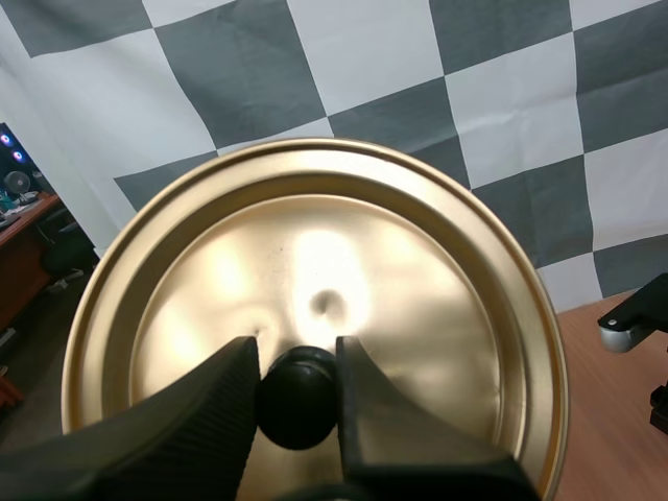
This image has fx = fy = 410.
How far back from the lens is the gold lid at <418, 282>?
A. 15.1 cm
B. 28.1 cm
A

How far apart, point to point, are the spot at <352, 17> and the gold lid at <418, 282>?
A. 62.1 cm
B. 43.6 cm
B

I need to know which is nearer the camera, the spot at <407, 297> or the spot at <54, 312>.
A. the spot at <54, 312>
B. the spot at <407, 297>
B

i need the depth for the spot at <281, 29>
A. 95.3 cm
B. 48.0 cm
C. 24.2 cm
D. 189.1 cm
B

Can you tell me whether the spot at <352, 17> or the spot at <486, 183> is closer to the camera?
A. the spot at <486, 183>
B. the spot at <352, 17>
B

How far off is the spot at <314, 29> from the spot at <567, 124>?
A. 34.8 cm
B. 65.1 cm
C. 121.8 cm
A

